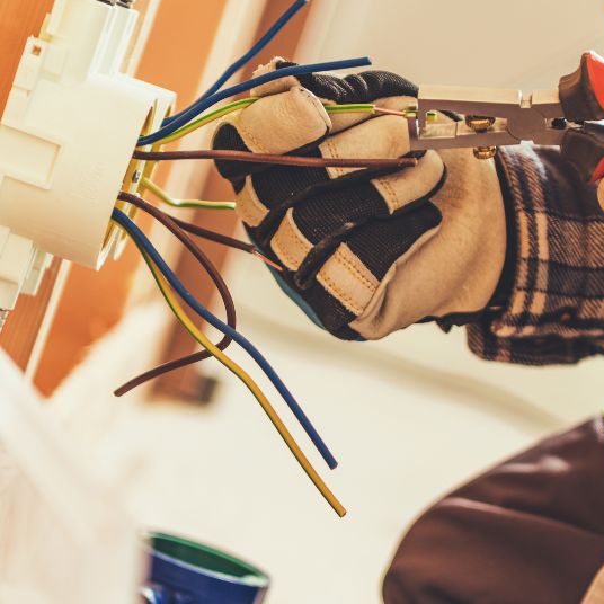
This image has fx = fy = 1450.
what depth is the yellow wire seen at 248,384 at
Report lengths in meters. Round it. 0.52 meters
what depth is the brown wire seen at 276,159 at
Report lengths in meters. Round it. 0.52 meters
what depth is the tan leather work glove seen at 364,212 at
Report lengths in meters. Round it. 0.54 meters
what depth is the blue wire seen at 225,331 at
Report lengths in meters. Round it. 0.53 meters
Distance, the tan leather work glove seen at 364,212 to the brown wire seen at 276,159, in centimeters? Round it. 4 centimeters
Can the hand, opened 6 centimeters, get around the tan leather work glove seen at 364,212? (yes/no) no
